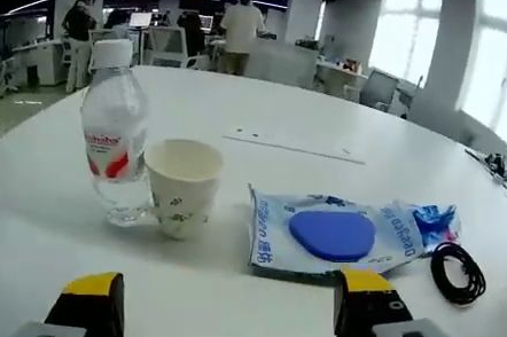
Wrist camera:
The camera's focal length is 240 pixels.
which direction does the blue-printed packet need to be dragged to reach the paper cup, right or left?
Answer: Left.
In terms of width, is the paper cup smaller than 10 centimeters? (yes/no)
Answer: Yes.
